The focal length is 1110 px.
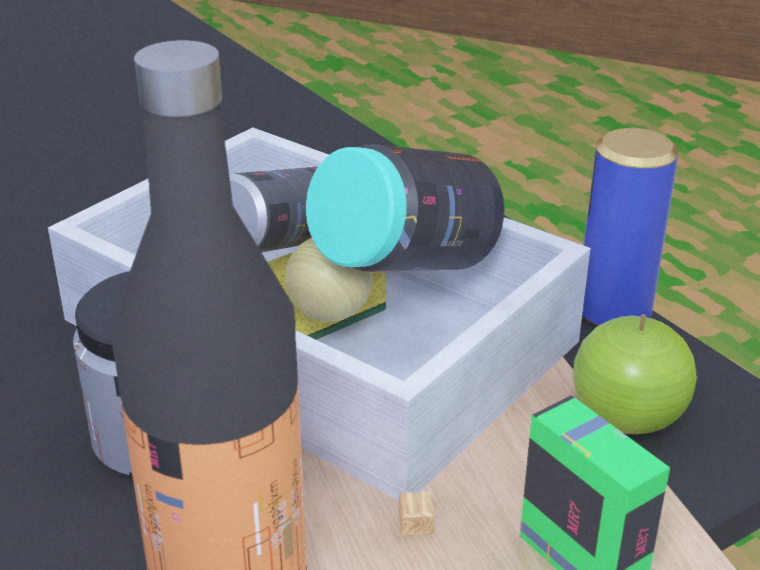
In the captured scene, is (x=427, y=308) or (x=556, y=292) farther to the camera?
(x=427, y=308)

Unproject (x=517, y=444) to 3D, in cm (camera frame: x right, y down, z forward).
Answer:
(8.4, 9.7, 67.8)

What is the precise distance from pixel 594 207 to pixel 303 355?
23.3 centimetres

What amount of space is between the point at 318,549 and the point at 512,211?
2.247 meters

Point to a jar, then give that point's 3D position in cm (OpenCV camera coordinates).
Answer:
(404, 209), at (1.4, -4.4, 64.8)

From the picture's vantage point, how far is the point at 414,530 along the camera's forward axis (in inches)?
24.06

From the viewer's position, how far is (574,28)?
3.657 metres

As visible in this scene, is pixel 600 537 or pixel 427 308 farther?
pixel 427 308

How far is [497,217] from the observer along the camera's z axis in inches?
28.10

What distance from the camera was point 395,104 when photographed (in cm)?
334.3

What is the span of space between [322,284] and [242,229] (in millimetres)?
260

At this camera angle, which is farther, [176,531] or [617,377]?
[617,377]

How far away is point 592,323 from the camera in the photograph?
0.781 metres

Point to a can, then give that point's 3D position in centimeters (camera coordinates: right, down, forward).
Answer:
(627, 222), at (16.1, -4.1, 72.7)

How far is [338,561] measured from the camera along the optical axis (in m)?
0.598

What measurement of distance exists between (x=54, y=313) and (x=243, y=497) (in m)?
0.374

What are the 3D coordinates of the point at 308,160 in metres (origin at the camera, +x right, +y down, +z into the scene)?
(-0.054, -0.094, 0.839)

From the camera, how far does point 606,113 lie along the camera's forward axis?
129.78 inches

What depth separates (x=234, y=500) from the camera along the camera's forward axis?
1.544ft
